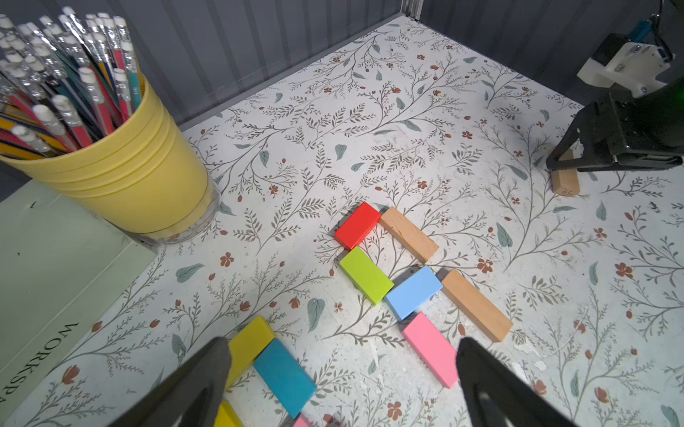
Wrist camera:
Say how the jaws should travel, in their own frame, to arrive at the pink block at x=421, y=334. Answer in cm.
In gripper coordinates, the offset from the fingertips to the pink block at x=421, y=334 is 8.1 cm to the right, 12.6 cm down and 10.2 cm forward.
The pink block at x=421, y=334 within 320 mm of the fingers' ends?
yep
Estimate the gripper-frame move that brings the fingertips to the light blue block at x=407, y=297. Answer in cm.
In the end effector's own frame, reaching the light blue block at x=407, y=297 takes a move of 7.1 cm to the right, 10.7 cm down and 13.1 cm forward.
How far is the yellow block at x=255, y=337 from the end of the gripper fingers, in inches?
Estimated at 7.3 in.
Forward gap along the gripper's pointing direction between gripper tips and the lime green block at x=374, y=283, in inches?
About 5.6 in.
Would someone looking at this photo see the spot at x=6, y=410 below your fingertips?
Yep.
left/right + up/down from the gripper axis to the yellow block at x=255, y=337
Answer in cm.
Aligning the claw with the yellow block at x=255, y=337 in the tool frame takes 8.8 cm to the left and 12.8 cm down.
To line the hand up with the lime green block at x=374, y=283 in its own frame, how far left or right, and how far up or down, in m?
Go 0.036 m to the right and 0.100 m down.
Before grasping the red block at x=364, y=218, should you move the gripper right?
yep
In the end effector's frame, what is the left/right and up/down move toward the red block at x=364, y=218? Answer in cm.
Aligning the claw with the red block at x=364, y=218 in the tool frame takes 2.9 cm to the right and 5.6 cm down.
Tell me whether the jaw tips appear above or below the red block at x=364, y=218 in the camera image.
In the camera image, the jaw tips are below the red block at x=364, y=218.
